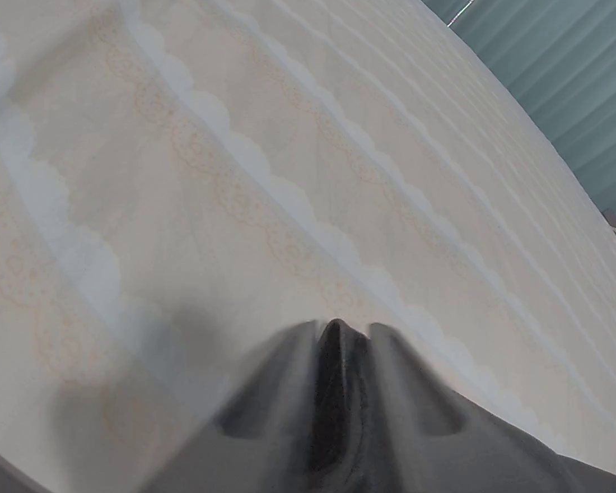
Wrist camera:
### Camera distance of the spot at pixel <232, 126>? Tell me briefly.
Along the camera's viewing axis, the spot at pixel <232, 126> is 12.7cm out.

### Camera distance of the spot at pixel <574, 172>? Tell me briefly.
Along the camera's viewing axis, the spot at pixel <574, 172> is 106.6cm out.

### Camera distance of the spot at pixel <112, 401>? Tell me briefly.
Along the camera's viewing axis, the spot at pixel <112, 401> is 7.2cm out.

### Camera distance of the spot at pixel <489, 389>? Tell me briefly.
Along the camera's viewing axis, the spot at pixel <489, 389> is 14.3cm out.

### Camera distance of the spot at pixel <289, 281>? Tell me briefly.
Along the camera's viewing axis, the spot at pixel <289, 281> is 11.4cm out.

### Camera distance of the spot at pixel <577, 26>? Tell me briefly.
Along the camera's viewing axis, the spot at pixel <577, 26> is 66.1cm out.

